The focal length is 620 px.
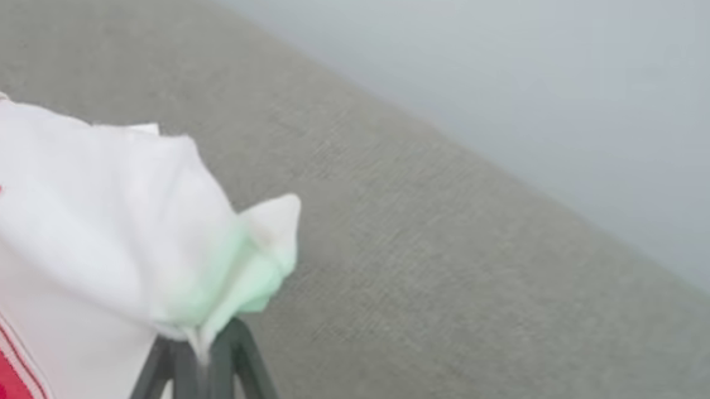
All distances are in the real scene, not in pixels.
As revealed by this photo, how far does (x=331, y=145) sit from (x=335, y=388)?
0.15 metres

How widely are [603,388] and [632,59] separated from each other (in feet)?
0.76

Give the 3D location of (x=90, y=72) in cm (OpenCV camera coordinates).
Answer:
(-16.5, -8.2, 37.7)

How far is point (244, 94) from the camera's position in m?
0.40

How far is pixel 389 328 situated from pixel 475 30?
26.6 cm

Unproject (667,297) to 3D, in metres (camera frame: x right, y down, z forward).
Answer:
(0.162, 0.053, 0.384)

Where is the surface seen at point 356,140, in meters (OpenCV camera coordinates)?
(0.000, -0.035, 0.395)

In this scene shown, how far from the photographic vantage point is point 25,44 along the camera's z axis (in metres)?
0.38

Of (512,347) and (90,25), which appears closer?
(512,347)

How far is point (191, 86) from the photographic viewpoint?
0.39m

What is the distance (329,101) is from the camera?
1.345 feet

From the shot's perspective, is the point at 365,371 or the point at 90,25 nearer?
the point at 365,371

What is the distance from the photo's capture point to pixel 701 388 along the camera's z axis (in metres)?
0.35

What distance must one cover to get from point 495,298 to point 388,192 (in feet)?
0.26

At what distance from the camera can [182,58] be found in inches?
15.83

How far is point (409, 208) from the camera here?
373mm

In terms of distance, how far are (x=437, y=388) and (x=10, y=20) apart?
1.147 ft

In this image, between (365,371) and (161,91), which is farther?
(161,91)

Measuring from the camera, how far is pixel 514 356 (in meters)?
0.34

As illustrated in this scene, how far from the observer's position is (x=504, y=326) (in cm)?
34.4

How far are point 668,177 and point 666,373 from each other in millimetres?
201
